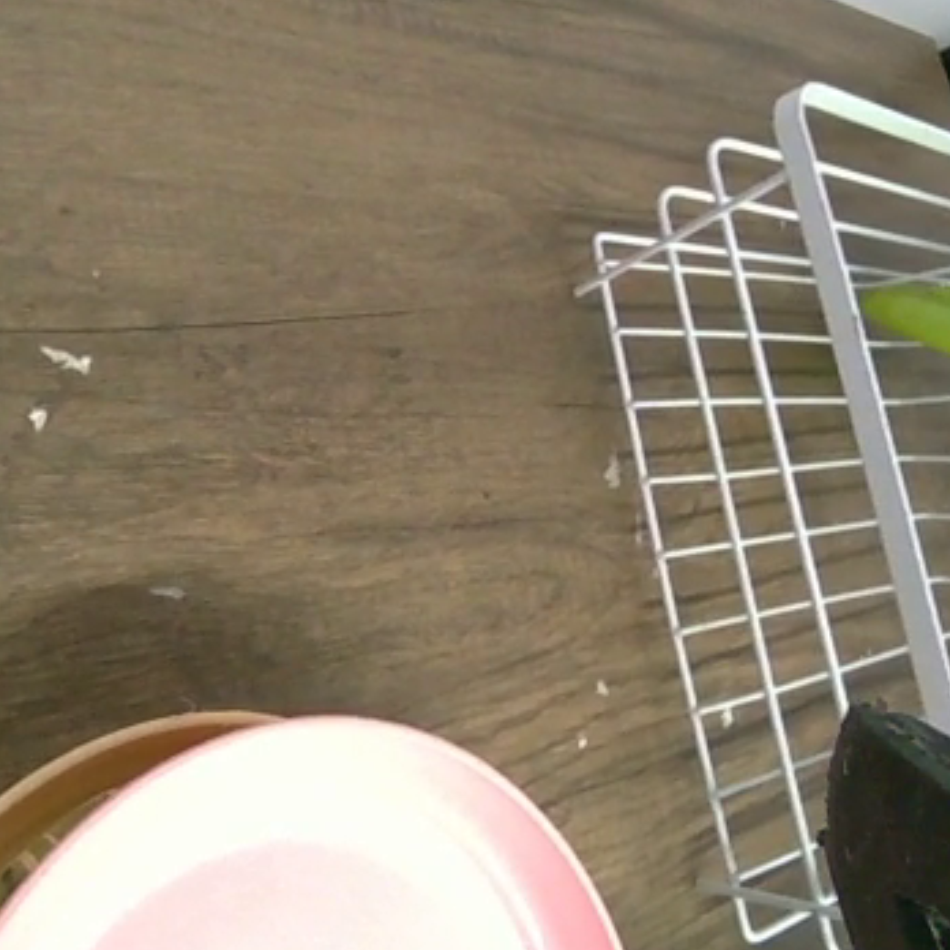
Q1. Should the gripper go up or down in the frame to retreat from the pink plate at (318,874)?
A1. up

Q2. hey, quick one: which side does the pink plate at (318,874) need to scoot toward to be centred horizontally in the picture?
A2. right

